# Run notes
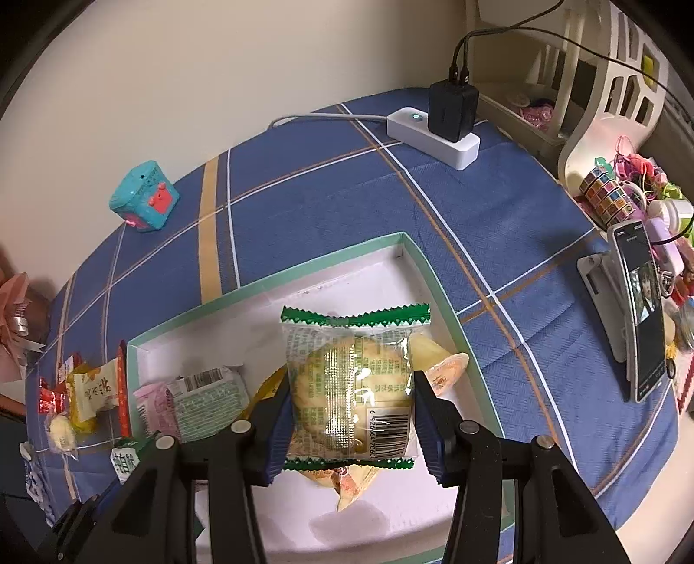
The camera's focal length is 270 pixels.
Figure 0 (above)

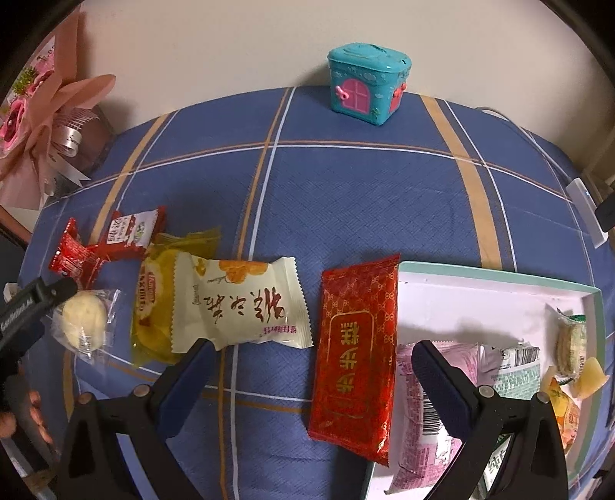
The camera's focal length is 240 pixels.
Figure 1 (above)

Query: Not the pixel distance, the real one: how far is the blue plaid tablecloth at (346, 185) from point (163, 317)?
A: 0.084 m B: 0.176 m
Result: B
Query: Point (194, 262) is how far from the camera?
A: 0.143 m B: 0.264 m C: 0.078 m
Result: A
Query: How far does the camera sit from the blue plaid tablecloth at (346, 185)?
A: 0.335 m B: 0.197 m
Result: B
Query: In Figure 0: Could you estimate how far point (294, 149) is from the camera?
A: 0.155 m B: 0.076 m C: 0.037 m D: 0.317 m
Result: D
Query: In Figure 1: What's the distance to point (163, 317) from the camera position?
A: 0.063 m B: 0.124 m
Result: B
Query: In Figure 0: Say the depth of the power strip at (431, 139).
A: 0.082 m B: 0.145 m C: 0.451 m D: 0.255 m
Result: D
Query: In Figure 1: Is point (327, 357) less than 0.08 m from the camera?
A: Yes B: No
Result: B
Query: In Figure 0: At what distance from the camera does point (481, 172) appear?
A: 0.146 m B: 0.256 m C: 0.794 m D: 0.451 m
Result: B
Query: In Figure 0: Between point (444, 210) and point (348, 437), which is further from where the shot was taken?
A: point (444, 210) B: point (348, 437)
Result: A
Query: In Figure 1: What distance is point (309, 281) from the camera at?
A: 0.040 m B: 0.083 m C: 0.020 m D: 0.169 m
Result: D
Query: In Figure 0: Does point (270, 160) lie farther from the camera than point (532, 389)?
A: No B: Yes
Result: B
